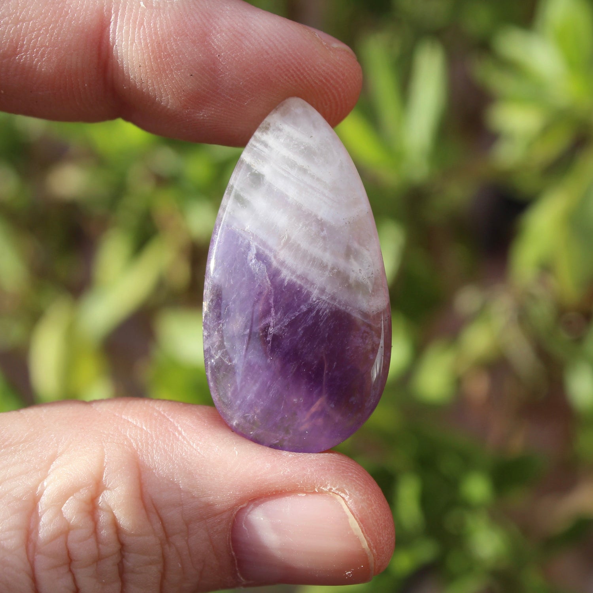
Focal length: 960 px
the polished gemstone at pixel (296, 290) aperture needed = 0.02 meters
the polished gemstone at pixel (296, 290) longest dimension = 0.04 meters
